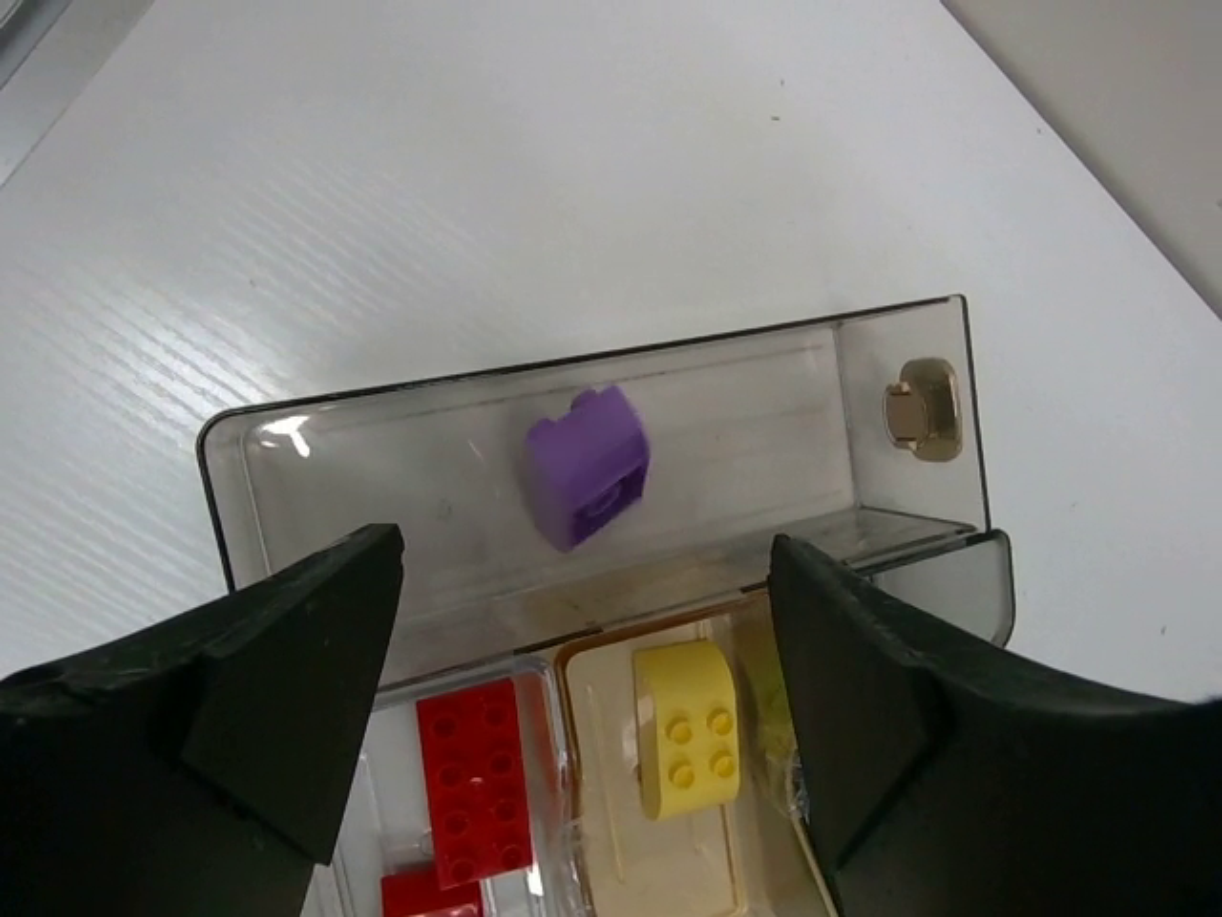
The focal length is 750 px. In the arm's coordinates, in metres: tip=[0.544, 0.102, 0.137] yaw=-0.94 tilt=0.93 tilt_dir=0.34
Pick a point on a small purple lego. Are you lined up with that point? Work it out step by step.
Small purple lego: pixel (587, 457)
Where the gripper would land, going straight down: (477, 511)
Error right in the image ≈ 0.019 m
Error up in the image ≈ 0.019 m
Image right, in the arm's axes = (cos(yaw), sin(yaw)) = (cos(-0.94), sin(-0.94)) = (0.590, -0.808)
Image up, in the arm's axes = (-sin(yaw), cos(yaw)) = (0.808, 0.590)
Move = error right × image right + error up × image up = 0.019 × (0.590, -0.808) + 0.019 × (0.808, 0.590) = (0.027, -0.004) m
Goal = tip + move = (0.544, 0.102) + (0.027, -0.004) = (0.571, 0.098) m
Distance to move = √(0.027² + (-0.004)²) = 0.027 m
Lined up (within 0.02 m)? 0.027 ≥ 0.02, so no
